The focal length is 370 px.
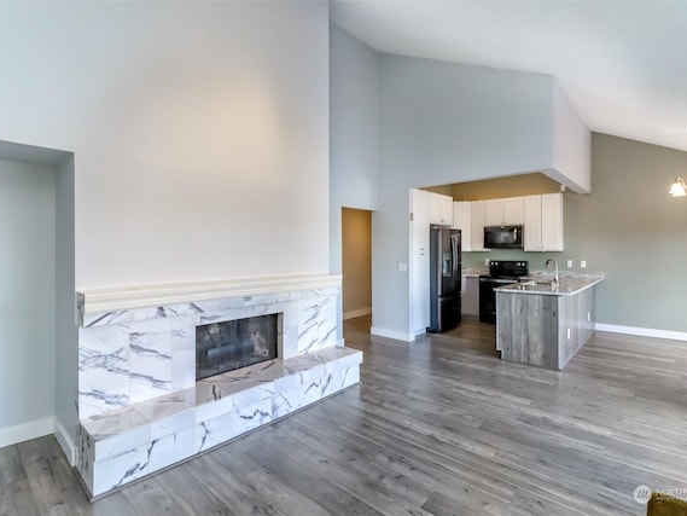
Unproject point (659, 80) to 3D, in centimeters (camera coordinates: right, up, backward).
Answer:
(278, 156, -330)

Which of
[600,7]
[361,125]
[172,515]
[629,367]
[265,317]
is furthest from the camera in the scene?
[361,125]

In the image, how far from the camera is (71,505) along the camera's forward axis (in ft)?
6.99

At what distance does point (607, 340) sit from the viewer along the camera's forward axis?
5.85 meters

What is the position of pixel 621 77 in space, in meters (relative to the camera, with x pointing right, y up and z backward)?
(2.64, 1.71, -3.57)

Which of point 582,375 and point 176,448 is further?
point 582,375

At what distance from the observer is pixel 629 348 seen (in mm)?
5359

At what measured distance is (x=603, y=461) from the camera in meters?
2.59

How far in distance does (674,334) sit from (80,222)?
7.83 m

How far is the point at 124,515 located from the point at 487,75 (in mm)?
5737

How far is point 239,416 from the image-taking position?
9.62 feet

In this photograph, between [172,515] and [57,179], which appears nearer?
[172,515]

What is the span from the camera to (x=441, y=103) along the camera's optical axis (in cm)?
545

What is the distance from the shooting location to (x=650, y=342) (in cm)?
566

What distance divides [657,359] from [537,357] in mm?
1665

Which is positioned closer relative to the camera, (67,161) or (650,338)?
(67,161)

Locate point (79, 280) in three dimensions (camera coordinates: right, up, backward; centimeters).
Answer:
(-181, -16, -249)

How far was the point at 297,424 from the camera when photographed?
3125 mm

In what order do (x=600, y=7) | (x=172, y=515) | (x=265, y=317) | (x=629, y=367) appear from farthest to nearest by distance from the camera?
(x=629, y=367) → (x=265, y=317) → (x=600, y=7) → (x=172, y=515)

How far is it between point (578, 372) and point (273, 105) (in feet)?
14.9

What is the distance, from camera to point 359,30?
17.2 ft

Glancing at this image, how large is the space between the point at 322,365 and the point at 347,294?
4.19 metres

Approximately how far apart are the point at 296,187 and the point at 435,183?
2525mm
